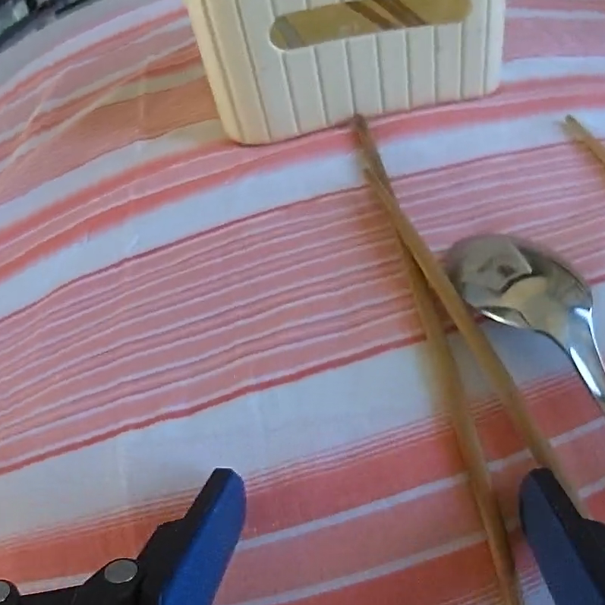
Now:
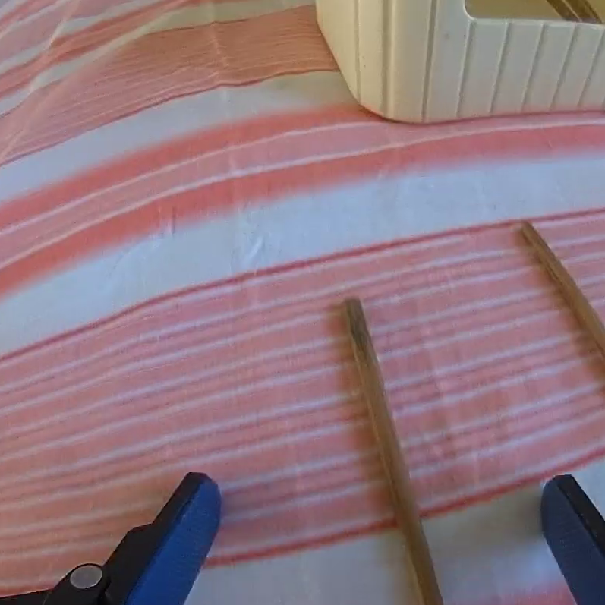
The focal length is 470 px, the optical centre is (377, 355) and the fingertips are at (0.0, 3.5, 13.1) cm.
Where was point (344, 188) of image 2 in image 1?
[200, 195]
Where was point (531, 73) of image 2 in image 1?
[350, 83]
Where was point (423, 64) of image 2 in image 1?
[255, 95]
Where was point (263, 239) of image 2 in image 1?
[139, 235]
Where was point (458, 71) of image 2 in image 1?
[284, 95]
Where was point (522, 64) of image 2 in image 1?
[339, 78]
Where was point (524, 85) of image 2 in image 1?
[348, 94]
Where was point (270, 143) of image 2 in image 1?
[160, 174]
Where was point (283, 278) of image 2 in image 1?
[148, 258]
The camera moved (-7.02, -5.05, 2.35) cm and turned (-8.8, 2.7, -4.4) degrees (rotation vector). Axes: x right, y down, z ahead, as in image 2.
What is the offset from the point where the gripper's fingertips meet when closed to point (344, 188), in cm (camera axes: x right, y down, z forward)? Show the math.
Same point in image 1: (200, 195)
Lens distortion: too large to triangulate
Depth by eye ≈ 15.3 cm
Right of the camera ≈ -1.1 cm
Down from the camera ≈ -5.7 cm
Offset = (right, down, depth) - fingertips = (-1.1, -5.7, 15.3) - (0.0, 3.5, 13.1) = (-1.1, -9.2, 2.2) cm
Is that point where the fingertips would close? no
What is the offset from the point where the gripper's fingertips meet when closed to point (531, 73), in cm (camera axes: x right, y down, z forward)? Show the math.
Same point in image 1: (350, 83)
Lens distortion: too large to triangulate
Depth by eye ≈ 15.2 cm
Right of the camera ≈ 6.0 cm
Down from the camera ≈ -11.0 cm
Offset = (right, down, depth) - fingertips = (6.0, -11.0, 15.2) - (0.0, 3.5, 13.1) = (6.0, -14.5, 2.1) cm
Is that point where the fingertips would close? no
